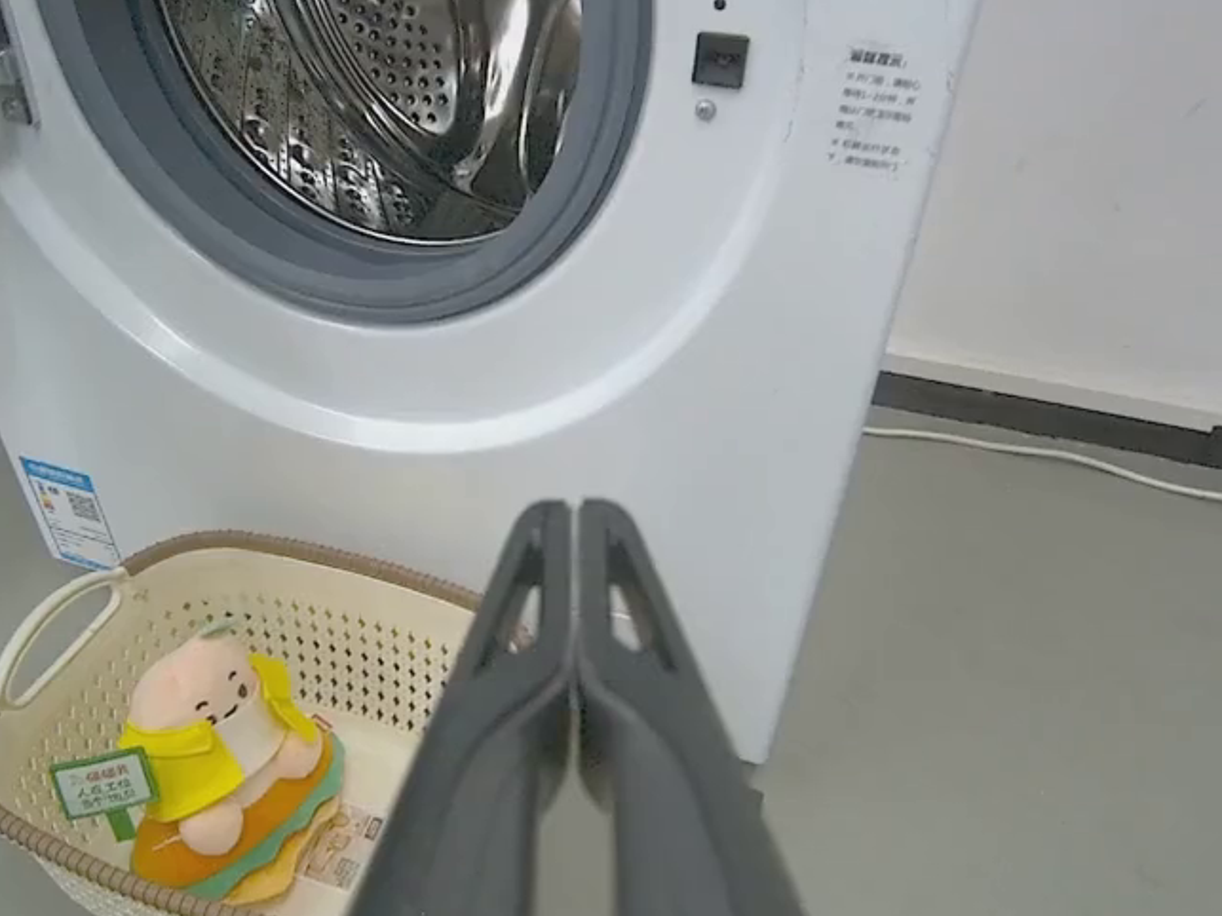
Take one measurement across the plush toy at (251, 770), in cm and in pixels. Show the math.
Physical size ≈ 14.1 cm
Edges: (120, 735), (336, 794)
Size in the image = √((336 − 120)² + (794 − 735)²) = 224 px
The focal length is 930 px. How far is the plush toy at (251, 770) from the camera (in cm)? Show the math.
Depth = focal length × physical size / size in the image = 930 × 14.1 / 224 = 58.5 cm
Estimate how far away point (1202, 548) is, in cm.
87.7
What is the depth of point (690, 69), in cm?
41.0
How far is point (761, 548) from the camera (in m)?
0.527
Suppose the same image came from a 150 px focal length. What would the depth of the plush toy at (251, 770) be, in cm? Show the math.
Depth = focal length × physical size / size in the image = 150 × 14.1 / 224 = 9.4 cm
